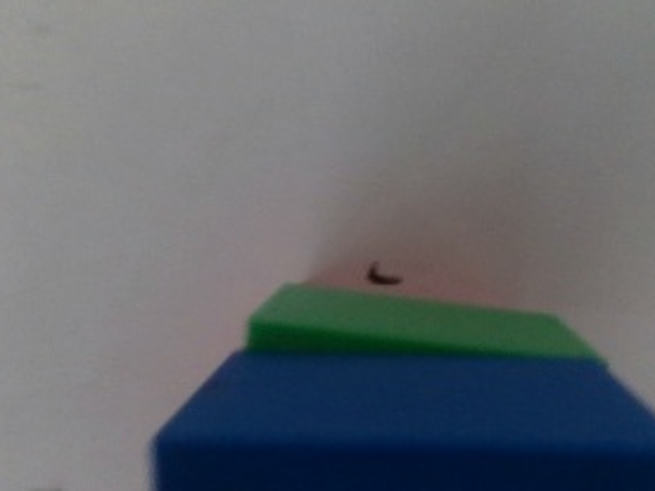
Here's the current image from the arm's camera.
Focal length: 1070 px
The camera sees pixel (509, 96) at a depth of twenty-four centimetres.
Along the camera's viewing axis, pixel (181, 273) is twenty-four centimetres out.
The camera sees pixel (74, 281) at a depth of twenty-four centimetres.
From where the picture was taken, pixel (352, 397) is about fifteen centimetres away.
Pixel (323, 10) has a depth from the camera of twenty-four centimetres.
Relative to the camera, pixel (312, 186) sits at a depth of twenty-four centimetres.
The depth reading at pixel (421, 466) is twelve centimetres.
